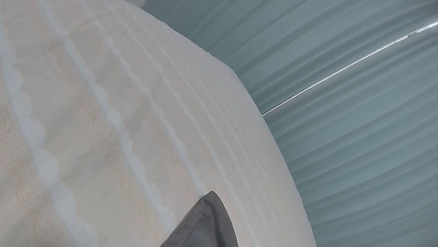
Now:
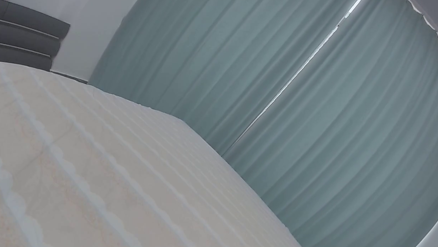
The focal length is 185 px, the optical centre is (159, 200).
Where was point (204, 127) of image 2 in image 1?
[251, 83]
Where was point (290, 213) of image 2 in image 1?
[307, 187]
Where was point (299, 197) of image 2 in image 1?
[320, 176]
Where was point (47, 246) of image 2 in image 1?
[176, 141]
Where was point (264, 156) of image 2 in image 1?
[300, 128]
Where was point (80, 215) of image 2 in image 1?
[188, 128]
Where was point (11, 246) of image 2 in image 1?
[160, 135]
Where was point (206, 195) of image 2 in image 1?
[248, 143]
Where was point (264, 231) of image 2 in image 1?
[282, 189]
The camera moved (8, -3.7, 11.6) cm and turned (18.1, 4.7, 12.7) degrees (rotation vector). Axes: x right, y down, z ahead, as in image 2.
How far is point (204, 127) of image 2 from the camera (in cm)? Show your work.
In image 1: (251, 83)
Lens distortion: too large to triangulate
Estimated depth ≈ 132.9 cm
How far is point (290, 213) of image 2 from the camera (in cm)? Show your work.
In image 1: (307, 187)
Lens distortion: too large to triangulate
Estimated depth ≈ 117.2 cm
